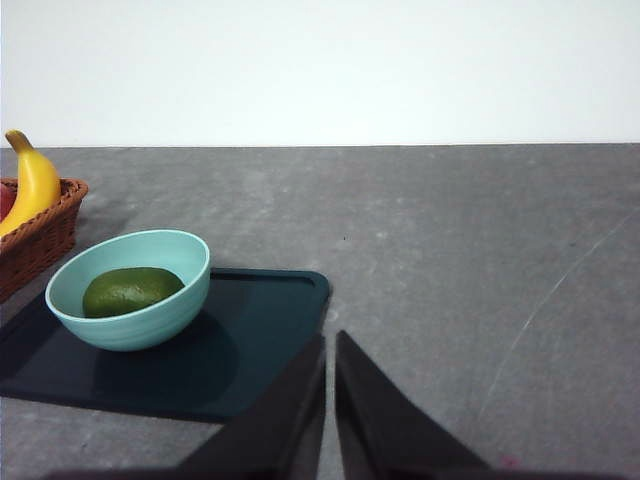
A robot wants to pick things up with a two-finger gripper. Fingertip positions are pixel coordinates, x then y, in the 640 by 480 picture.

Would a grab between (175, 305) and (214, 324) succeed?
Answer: Yes

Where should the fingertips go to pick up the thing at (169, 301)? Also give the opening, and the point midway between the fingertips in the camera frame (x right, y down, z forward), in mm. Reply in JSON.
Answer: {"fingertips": [[44, 334], [99, 315]], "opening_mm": 39, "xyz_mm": [-194, 66, 345]}

